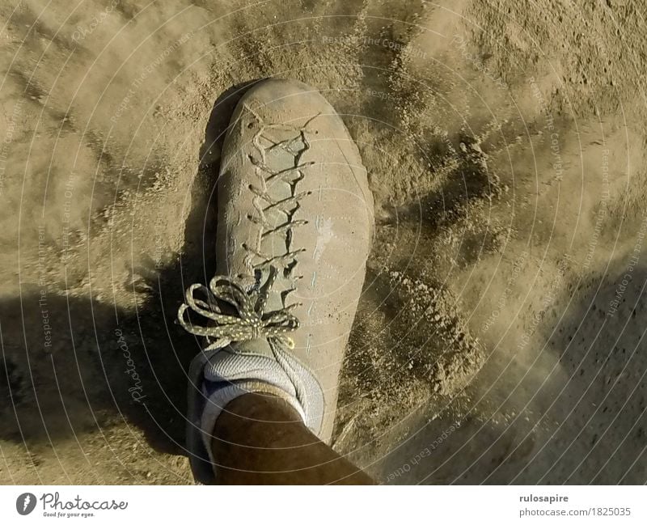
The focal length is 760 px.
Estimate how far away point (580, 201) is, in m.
0.528
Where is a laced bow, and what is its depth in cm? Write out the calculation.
Position in the image: (238, 313)
Edges: (182, 305), (298, 323)
Size in the image = √((298 − 182)² + (323 − 305)²) = 117 px
Actual size ≈ 7.9 cm
Distance = focal length × actual size ÷ size in the image = 760 × 7.9 ÷ 117 = 51.3 cm
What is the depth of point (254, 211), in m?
0.536
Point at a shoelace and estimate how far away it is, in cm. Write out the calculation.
Position in the image: (234, 287)
Edges: (229, 343), (309, 120)
Size in the image = √((309 − 229)² + (343 − 120)²) = 237 px
Actual size ≈ 15.9 cm
Distance = focal length × actual size ÷ size in the image = 760 × 15.9 ÷ 237 = 51.0 cm
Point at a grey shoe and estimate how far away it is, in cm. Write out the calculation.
Position in the image: (281, 261)
Edges: (207, 481), (307, 86)
Size in the image = √((307 − 207)² + (481 − 86)²) = 407 px
Actual size ≈ 28.4 cm
Distance = focal length × actual size ÷ size in the image = 760 × 28.4 ÷ 407 = 53.0 cm
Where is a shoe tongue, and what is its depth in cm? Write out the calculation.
Position in the image: (253, 346)
Edges: (230, 345), (271, 349)
Size in the image = √((271 − 230)² + (349 − 345)²) = 41 px
Actual size ≈ 2.7 cm
Distance = focal length × actual size ÷ size in the image = 760 × 2.7 ÷ 41 = 50.0 cm
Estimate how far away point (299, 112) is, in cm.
53.6
